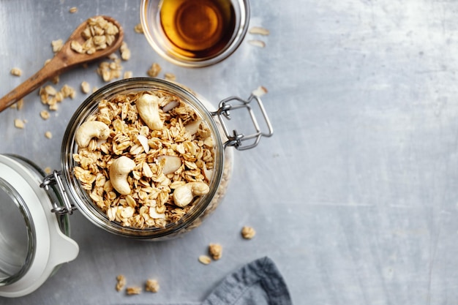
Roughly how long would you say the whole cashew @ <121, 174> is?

0.023 m

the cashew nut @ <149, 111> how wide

0.013 m

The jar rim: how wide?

0.105 m

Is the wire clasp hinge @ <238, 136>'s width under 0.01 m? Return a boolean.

false

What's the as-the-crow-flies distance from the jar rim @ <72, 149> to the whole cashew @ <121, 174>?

0.052 m

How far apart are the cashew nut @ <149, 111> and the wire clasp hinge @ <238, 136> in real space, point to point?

0.061 m

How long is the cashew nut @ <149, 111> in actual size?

0.024 m

